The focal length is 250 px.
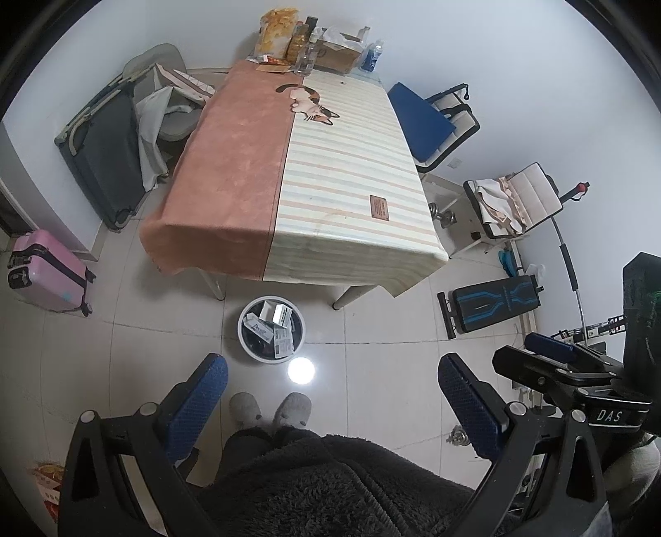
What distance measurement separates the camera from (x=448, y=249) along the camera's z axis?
1.649 meters

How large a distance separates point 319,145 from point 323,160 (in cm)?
6.1

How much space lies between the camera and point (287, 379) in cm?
103.3

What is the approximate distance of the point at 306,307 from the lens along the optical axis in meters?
1.181

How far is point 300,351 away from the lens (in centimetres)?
109.9

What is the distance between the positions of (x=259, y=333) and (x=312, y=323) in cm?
35.7

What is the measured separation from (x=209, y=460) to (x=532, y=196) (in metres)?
2.375

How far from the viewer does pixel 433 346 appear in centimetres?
131.9

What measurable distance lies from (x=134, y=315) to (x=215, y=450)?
2.274 ft

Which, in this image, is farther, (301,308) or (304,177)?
(301,308)

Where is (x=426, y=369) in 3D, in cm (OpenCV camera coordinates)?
(51.8, 48.9, 125.0)

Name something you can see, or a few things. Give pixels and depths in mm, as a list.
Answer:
- table (351, 198): 570 mm

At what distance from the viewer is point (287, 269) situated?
61.1 centimetres

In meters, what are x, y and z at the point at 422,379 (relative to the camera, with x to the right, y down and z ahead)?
(0.491, 0.536, 1.223)

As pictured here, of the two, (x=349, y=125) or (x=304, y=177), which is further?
(x=349, y=125)

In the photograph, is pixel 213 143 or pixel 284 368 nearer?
pixel 213 143

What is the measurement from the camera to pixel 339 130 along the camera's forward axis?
0.672 metres

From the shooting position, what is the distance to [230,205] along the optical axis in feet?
1.561
